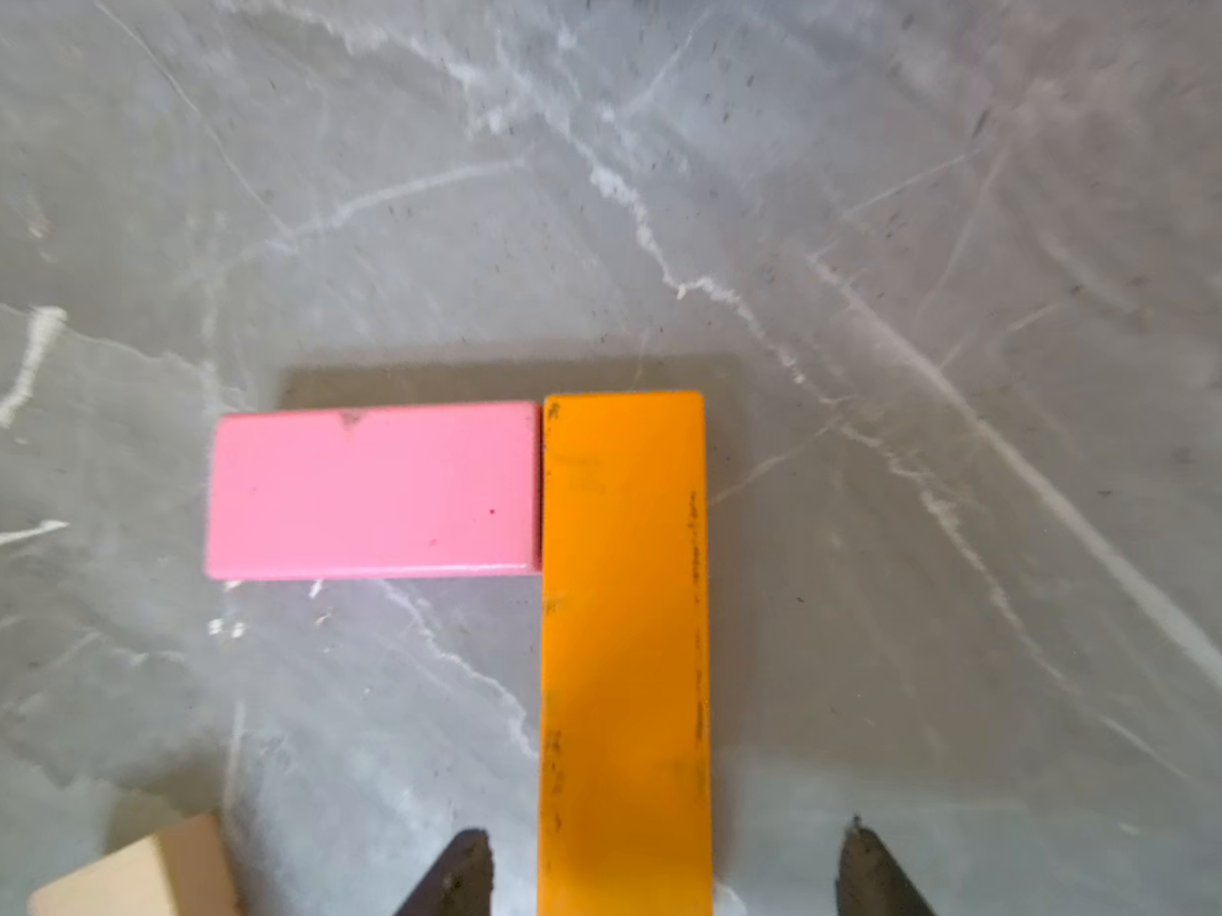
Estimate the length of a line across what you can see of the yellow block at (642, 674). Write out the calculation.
Physical span ≈ 2.7 cm
Opposite edges: (542, 674), (707, 675)
Apparent span = √((707 - 542)² + (675 - 674)²) = 165 px
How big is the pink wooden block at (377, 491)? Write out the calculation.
Physical span ≈ 6.0 cm
Opposite edges: (209, 495), (539, 488)
Apparent span = √((539 - 209)² + (495 - 488)²) = 330 px
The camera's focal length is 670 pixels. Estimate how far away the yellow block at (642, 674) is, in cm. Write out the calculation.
Distance = focal length · physical span / apparent span = 670 · 2.7 / 165 = 11.0 cm
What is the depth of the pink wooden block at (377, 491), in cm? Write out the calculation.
Distance = focal length · physical span / apparent span = 670 · 6.0 / 330 = 12.2 cm
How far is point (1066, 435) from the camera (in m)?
0.123
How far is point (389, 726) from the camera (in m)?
0.127
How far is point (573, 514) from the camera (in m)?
0.113
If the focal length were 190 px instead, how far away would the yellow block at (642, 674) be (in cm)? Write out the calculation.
Distance = focal length · physical span / apparent span = 190 · 2.7 / 165 = 3.1 cm
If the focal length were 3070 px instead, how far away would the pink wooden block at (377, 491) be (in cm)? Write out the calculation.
Distance = focal length · physical span / apparent span = 3070 · 6.0 / 330 = 55.8 cm
